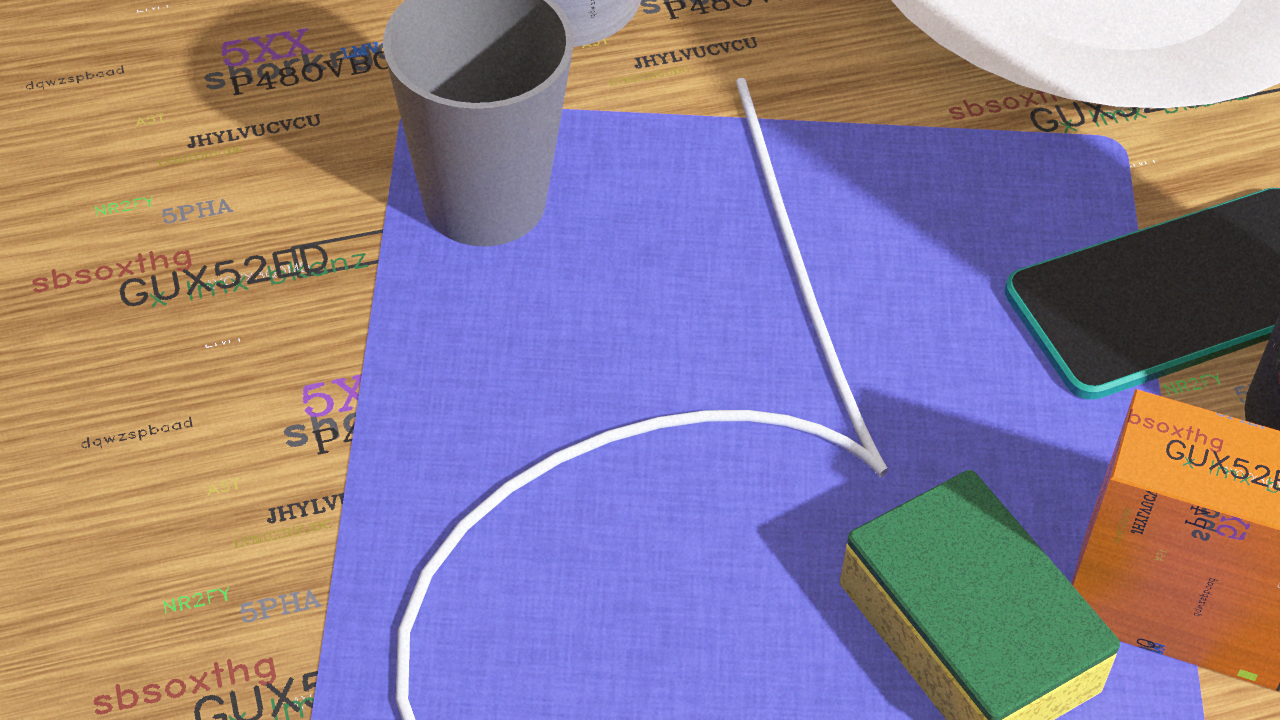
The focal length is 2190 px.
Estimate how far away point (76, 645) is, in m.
0.79
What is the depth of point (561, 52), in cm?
87.2
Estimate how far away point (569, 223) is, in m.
0.93
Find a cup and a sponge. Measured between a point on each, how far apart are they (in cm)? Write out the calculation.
Cup: at (480, 144), depth ≈ 85.6 cm
Sponge: at (976, 607), depth ≈ 77.4 cm
Offset across the image ≈ 25.0 cm
Depth offset = 85.6 − 77.4 = 8.2 cm
Straight-line distance = √(offset across the image² + depth offset²) = √(25.0² + 8.2²) = 26.3 cm
